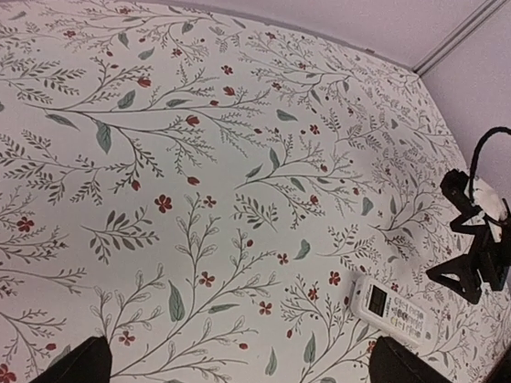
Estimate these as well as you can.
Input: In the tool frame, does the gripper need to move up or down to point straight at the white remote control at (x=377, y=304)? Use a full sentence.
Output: To aim directly at the white remote control at (x=377, y=304), the end effector must shift, in its own frame, down.
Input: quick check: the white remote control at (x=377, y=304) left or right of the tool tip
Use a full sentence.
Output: With respect to the fingers, the white remote control at (x=377, y=304) is located on the right.
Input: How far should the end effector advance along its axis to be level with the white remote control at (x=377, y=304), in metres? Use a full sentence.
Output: Along where the gripper points, the separation between its tips and the white remote control at (x=377, y=304) is 0.170 metres.
